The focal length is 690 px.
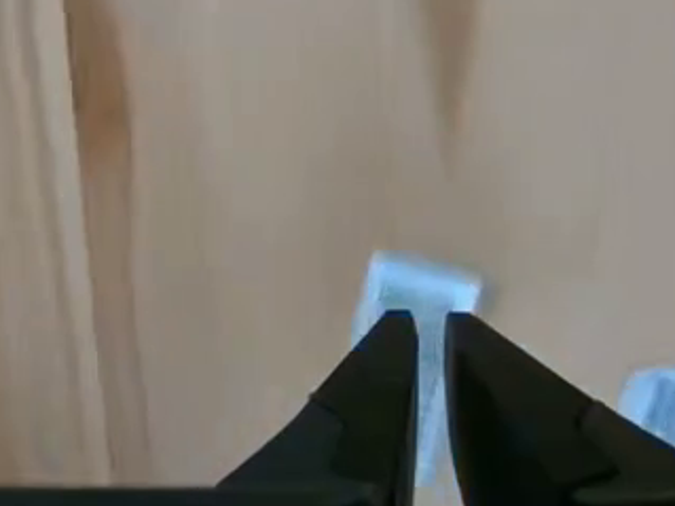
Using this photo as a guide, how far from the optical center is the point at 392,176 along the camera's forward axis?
0.192 m

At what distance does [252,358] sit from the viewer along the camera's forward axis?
200 millimetres

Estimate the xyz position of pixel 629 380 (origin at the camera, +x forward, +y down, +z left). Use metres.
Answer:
(0.195, 0.037, -0.085)

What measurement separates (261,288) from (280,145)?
4.1cm

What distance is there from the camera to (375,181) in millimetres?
193

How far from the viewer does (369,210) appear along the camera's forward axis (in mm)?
194

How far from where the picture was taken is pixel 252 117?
19.2 cm

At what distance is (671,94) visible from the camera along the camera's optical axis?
186mm

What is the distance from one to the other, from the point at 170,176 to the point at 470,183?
0.085 metres

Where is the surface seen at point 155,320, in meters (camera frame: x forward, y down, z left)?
(0.200, 0.019, 0.052)

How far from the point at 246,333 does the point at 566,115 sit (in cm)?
11.0

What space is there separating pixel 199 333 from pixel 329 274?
0.041 metres

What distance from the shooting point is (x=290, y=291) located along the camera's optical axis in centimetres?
19.7

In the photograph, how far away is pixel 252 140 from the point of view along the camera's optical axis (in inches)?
7.60

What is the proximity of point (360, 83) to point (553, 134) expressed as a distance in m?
0.056

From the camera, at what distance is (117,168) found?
0.196 m

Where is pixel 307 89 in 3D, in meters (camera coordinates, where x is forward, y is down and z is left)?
(0.191, -0.046, 0.008)

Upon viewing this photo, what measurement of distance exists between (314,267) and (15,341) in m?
0.089
